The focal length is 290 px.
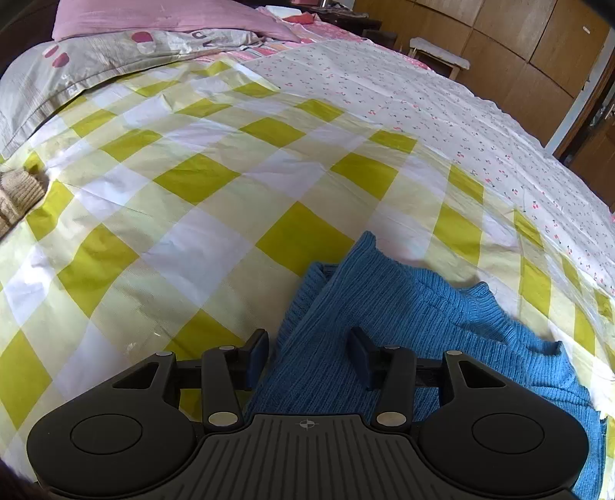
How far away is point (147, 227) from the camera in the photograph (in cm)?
18.2

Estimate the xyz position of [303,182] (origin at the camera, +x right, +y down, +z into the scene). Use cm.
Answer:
(-0.4, -7.0, 23.9)

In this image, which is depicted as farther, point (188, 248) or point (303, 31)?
point (303, 31)

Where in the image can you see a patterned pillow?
[77, 62]

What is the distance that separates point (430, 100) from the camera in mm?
519

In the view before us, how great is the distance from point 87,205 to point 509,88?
7.129ft

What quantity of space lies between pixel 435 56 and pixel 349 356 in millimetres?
1815

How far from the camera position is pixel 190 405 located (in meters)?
0.125

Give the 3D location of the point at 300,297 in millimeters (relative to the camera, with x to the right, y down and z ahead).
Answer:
(-5, 19, 167)

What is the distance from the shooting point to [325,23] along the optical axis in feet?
2.810

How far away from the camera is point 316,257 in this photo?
0.662 ft

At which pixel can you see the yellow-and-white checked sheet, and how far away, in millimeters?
(184,180), 216 millimeters

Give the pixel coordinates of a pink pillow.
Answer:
(161, 17)

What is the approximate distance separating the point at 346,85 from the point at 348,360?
509 millimetres

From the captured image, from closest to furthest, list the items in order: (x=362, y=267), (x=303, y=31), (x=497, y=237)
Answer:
(x=362, y=267) < (x=497, y=237) < (x=303, y=31)

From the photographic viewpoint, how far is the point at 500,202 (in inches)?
12.76

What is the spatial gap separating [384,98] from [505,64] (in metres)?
1.662

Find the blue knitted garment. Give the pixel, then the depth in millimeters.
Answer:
(404,319), 157 millimeters

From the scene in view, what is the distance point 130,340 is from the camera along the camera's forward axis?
143mm

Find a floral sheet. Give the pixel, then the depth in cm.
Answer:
(441, 107), 50.7 cm

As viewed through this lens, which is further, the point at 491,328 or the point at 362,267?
the point at 491,328

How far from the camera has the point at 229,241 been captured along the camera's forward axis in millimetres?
188
